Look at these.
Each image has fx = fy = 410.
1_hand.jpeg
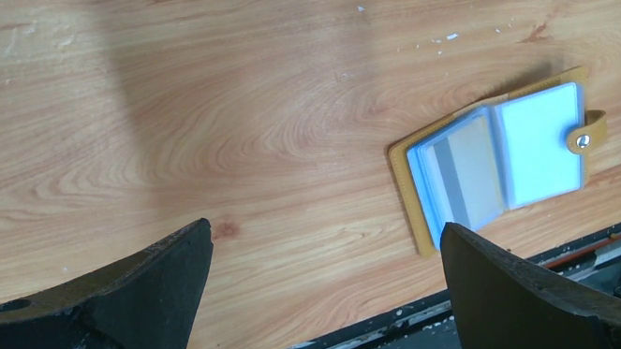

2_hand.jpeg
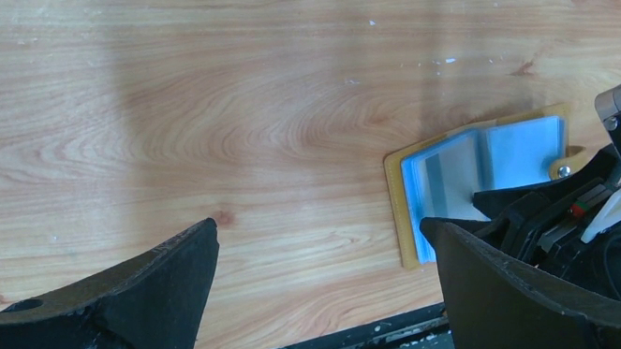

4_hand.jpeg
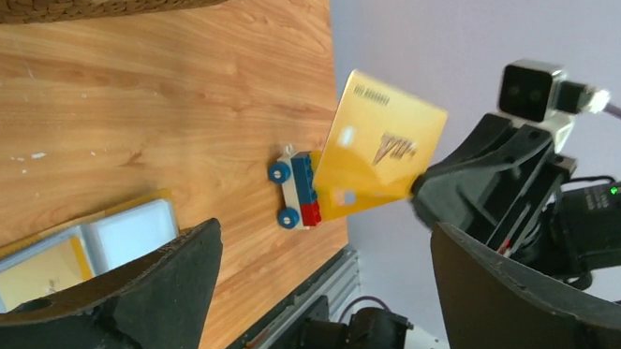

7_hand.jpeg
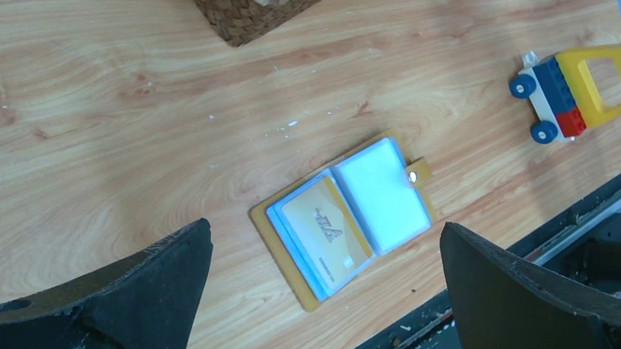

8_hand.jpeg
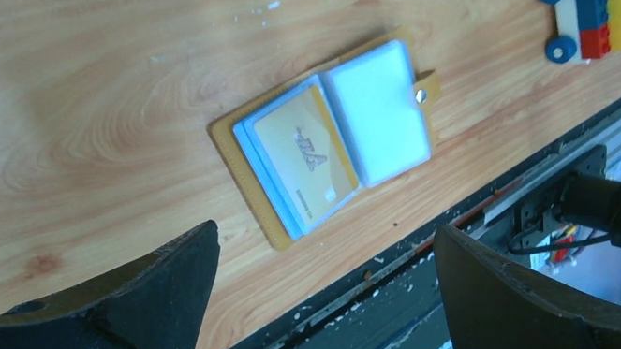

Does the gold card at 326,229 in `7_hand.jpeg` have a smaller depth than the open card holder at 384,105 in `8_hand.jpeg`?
no

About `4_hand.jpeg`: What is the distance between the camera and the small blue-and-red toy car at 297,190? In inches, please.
20.8 inches

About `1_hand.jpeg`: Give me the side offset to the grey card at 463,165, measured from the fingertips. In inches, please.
3.9 inches right

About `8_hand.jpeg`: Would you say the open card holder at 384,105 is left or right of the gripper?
right

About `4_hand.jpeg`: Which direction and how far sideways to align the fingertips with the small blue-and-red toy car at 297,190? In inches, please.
1.6 inches left

